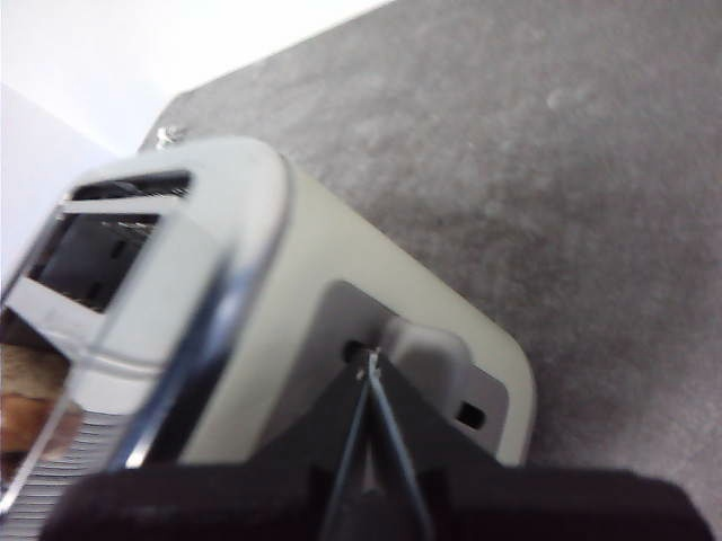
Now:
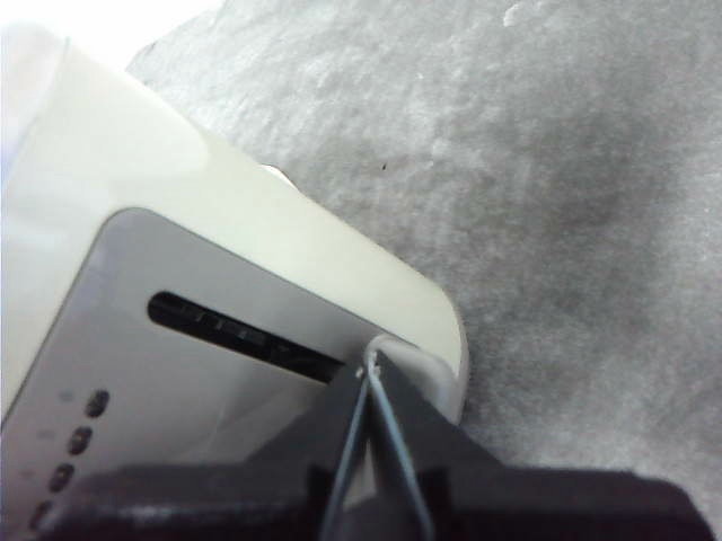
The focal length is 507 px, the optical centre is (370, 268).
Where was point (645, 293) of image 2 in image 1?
[687, 342]
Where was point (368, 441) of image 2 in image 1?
on the gripper
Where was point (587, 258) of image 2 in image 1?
[634, 311]
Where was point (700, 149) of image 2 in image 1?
out of view
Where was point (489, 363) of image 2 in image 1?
[550, 399]
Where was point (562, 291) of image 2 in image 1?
[613, 338]
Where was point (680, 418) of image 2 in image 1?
[720, 445]
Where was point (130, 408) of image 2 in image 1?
hidden
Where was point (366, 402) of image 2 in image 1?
on the gripper
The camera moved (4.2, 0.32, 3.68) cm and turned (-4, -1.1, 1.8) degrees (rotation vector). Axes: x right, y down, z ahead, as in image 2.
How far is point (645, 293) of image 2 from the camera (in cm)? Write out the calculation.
Same point in image 1: (687, 342)
Lens distortion: small
Corrected for the turn = (687, 342) rotated by (4, 1.1, -1.8) degrees = (700, 297)
Shift in x = 700 - 645 = 55 px
Pixels from centre = 700 - 370 = 330 px
Depth = (focal length * move right - pixels from centre * move ahead) / shift = (507 * 4.2 - 330 * 3.68) / 55 = (2129.4 - 1214.4) / 55 = 915 / 55 = 16.6 cm
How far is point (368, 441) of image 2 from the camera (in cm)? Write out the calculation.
Same point in image 1: it moves with the camera, so can't triangulate
Depth ~ 11.8 cm
